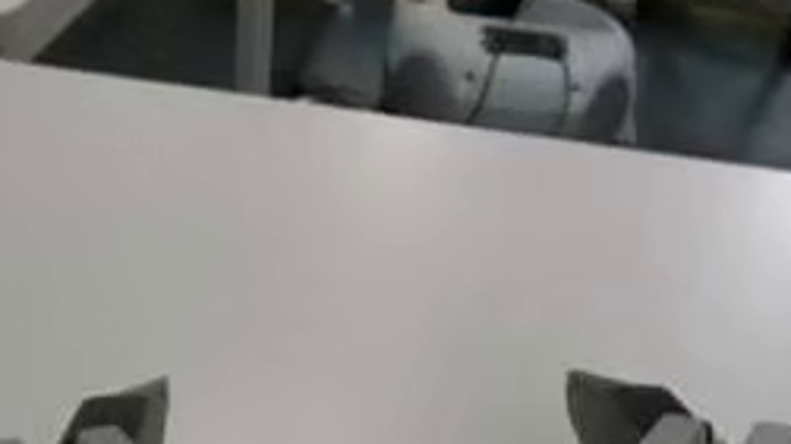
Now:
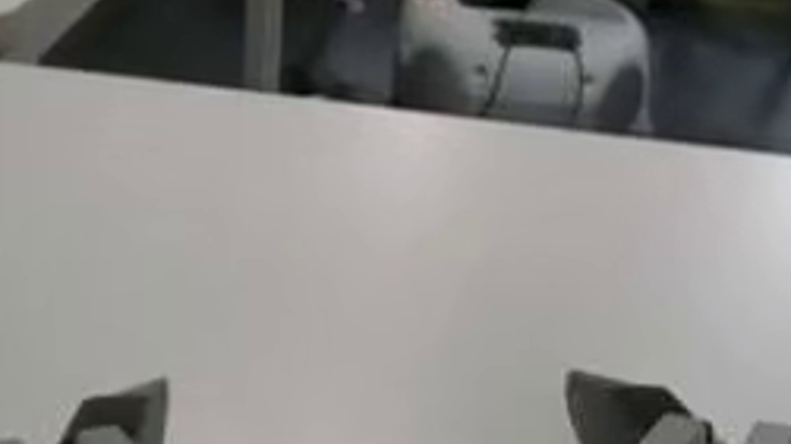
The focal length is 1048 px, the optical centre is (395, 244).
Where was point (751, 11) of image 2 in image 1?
[737, 23]
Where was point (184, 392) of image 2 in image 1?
[180, 390]
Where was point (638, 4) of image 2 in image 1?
[625, 15]
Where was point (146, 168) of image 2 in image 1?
[143, 167]
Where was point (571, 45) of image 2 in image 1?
[559, 54]
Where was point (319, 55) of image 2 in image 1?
[309, 57]
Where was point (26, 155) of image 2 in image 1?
[27, 152]
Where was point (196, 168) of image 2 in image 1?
[192, 168]
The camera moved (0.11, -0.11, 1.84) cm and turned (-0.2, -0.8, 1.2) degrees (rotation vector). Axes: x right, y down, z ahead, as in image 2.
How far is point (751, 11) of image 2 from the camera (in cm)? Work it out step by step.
Match in image 1: (737, 23)
Lens distortion: small
Corrected for the turn = (737, 23) rotated by (0.2, 0.8, -1.2) degrees = (749, 11)
Parallax in x = 749 - 751 = -2 px, too small to triangulate
Depth by eye: about 327.6 cm
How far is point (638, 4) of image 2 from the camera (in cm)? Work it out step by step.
Match in image 1: (625, 15)
Lens distortion: small
Corrected for the turn = (625, 15) rotated by (0.2, 0.8, -1.2) degrees = (636, 5)
Parallax in x = 636 - 638 = -2 px, too small to triangulate
Depth by eye: about 325.7 cm
